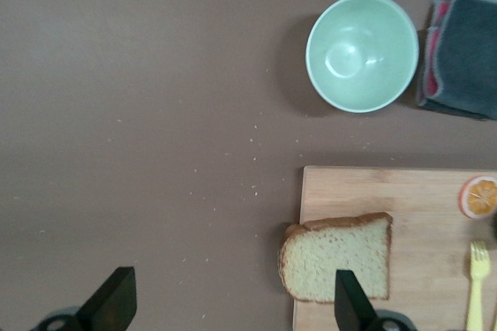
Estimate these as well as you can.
How far from the tips of my gripper is the slice at pixel 318,248?
1. 10.8in
2. 21.8in

1.

Gripper needs to face the glossy blue bowl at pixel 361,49. What's the shift across and up/down?
1. right: 5.1in / up: 6.0in
2. left: 5.1in / down: 6.0in
3. right: 5.1in / down: 6.0in
4. left: 5.1in / up: 6.0in

1.

Determine the left-right offset of the yellow fork at pixel 479,253 from the fingertips.
1. right: 12.0in
2. left: 12.0in

1.

